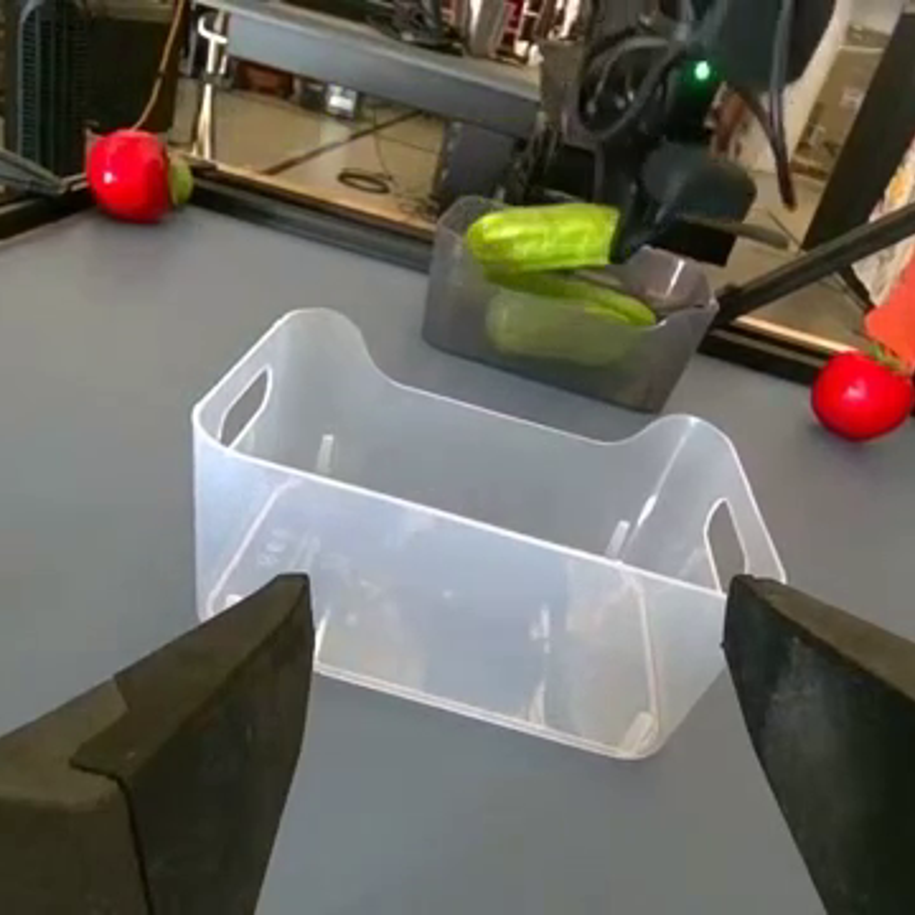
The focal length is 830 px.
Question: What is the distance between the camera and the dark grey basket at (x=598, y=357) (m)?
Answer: Approximately 0.555 m.

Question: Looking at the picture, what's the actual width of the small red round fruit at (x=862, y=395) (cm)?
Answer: Approximately 6.8 cm.

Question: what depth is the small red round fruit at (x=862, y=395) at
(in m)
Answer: Approximately 0.599 m.

